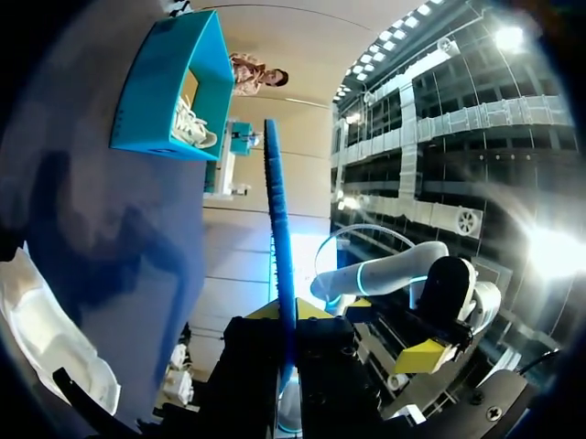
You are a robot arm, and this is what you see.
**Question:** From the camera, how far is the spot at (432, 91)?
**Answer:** 248 cm

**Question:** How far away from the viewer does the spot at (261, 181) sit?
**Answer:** 222 cm

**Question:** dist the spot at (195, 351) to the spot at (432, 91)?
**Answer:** 633 cm

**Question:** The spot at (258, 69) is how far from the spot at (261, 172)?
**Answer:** 120 cm

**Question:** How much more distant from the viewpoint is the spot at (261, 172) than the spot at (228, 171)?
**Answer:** 46 cm

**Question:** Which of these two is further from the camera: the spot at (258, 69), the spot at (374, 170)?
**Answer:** The spot at (374, 170)

